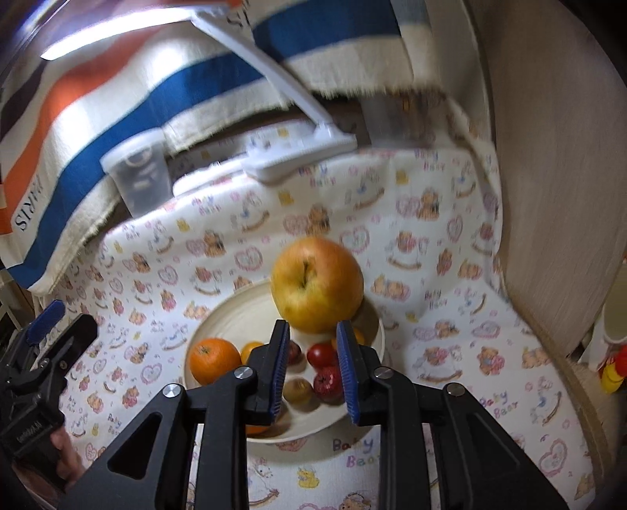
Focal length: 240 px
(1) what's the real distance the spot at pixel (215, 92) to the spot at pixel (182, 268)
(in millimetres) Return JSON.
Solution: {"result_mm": 252}
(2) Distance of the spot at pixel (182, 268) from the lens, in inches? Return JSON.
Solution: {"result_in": 11.9}
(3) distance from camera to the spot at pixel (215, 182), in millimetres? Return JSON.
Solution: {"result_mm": 284}
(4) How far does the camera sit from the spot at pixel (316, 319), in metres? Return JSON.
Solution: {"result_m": 0.195}
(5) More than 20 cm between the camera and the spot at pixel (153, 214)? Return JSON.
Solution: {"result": true}
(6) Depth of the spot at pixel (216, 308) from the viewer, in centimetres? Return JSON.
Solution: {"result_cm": 26.7}
